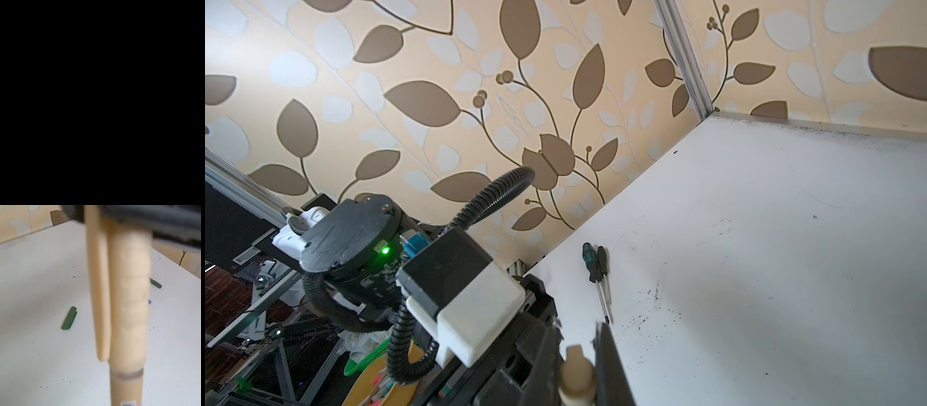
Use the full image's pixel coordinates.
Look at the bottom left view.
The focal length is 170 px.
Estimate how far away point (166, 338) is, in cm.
41.4
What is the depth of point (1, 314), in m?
0.358
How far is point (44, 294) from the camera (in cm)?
41.2
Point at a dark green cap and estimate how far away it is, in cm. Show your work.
Pixel: (69, 318)
Edge pixels: (64, 330), (75, 307)
Size in the image = √((75 − 64)² + (330 − 307)²) = 25 px
Physical size ≈ 5.6 cm
Depth = focal length × physical size / size in the image = 170 × 5.6 / 25 = 38.1 cm
